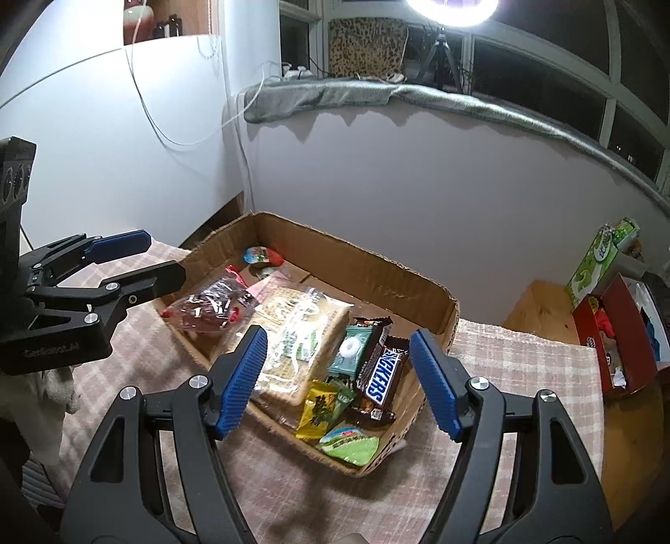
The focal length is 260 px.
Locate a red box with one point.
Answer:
[620, 334]

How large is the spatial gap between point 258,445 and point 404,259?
66.1 centimetres

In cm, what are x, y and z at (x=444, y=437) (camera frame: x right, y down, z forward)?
(9.1, 14.7, 16.8)

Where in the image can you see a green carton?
(599,260)

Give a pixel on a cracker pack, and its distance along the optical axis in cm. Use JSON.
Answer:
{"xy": [302, 335], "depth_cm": 20.5}

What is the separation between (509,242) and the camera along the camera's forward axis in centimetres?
59.0

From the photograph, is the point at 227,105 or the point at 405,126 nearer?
the point at 405,126

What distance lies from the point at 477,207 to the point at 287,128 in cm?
52.9

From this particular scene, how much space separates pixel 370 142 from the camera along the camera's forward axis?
56.6 cm

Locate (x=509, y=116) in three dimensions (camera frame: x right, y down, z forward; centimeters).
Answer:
(37.8, -32.4, 40.1)

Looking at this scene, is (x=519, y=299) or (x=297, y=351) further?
(x=519, y=299)

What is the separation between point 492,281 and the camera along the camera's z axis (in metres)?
0.690

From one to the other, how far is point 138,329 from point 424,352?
322mm

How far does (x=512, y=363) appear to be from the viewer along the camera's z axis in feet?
0.689

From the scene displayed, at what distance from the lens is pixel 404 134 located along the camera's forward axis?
52.6cm

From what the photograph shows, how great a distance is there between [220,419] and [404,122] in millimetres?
607

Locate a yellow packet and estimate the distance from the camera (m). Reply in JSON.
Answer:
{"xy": [318, 410], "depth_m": 0.166}

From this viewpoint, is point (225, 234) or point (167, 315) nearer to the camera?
point (167, 315)

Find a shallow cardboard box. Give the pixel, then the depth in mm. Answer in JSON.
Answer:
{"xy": [373, 276], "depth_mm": 255}

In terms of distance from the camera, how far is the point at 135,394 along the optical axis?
0.057 meters

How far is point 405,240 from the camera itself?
71.1 cm

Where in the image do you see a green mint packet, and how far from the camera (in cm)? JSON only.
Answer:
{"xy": [350, 350], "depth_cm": 19.4}

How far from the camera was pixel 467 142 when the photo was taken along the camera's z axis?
48.1 centimetres
